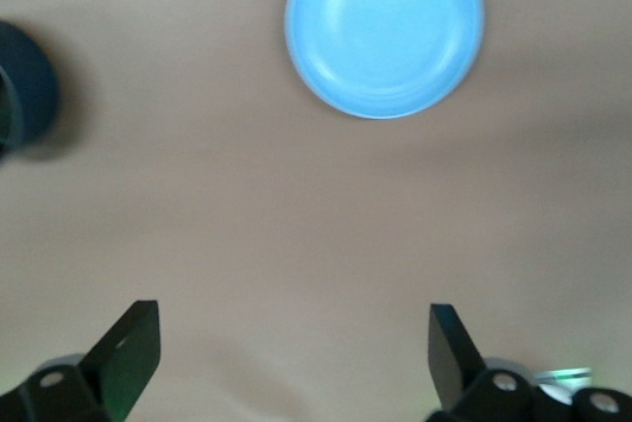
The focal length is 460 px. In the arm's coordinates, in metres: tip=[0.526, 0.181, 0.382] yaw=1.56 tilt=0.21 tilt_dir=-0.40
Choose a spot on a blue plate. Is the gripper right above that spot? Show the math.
Blue plate: at (385, 8)
Going straight down, the gripper lands at: (341, 97)
Gap right in the picture ≈ 0.046 m
Gap up in the picture ≈ 0.095 m
Picture right, in the arm's axes = (cos(yaw), sin(yaw)) = (cos(1.56), sin(1.56)) = (0.011, 1.000)
Picture up, in the arm's axes = (-sin(yaw), cos(yaw)) = (-1.000, 0.011)
Move = gap right · picture right + gap up · picture up = 0.046 · (0.011, 1.000) + 0.095 · (-1.000, 0.011) = (-0.094, 0.047) m
New position = tip + move = (0.526, 0.181) + (-0.094, 0.047) = (0.432, 0.228) m
Distance to move = √((-0.094)² + 0.047²) = 0.105 m
Lined up (within 0.02 m)? 0.105 ≥ 0.02, so no
